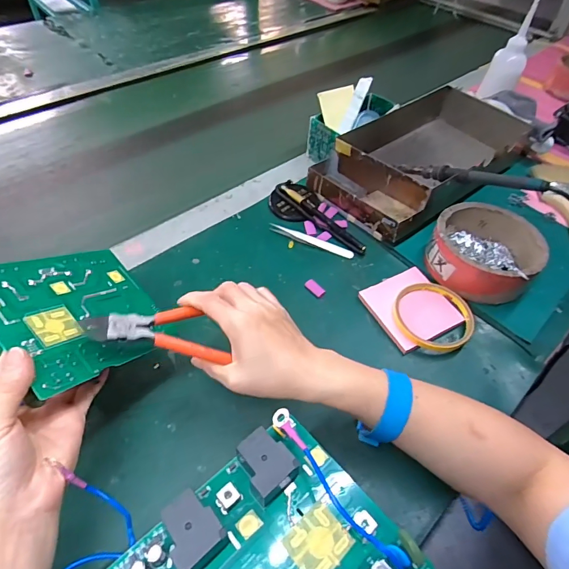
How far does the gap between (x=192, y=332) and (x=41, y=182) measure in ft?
1.277

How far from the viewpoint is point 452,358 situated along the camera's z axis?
401 millimetres

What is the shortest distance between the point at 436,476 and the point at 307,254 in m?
0.277

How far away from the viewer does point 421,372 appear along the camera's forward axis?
15.64 inches

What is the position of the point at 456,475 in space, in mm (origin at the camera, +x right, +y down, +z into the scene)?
(133, 148, 299)

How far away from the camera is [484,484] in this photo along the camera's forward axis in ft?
0.947

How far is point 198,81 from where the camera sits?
2.536ft

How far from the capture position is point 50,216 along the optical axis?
1.722ft

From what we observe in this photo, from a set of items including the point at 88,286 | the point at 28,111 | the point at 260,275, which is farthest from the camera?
the point at 28,111

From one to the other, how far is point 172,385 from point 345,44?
1121 mm

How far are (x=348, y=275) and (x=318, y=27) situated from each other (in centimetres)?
93.8

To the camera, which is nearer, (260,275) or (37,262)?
(37,262)

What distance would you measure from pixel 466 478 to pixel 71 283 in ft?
1.153

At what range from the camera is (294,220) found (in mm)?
528

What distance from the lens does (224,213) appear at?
0.528m

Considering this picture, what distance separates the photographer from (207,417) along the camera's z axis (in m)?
0.352

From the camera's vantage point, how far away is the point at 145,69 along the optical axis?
2.622 ft

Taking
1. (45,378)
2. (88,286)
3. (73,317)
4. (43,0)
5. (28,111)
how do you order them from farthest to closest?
(43,0), (28,111), (88,286), (73,317), (45,378)

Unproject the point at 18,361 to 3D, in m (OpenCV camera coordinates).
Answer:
(-0.166, 0.048, 0.244)

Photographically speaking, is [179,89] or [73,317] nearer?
[73,317]

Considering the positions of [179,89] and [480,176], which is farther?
[179,89]

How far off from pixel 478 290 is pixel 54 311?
1.372 feet

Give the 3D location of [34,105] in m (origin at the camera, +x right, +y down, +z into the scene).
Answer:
(-0.457, -0.326, 0.711)
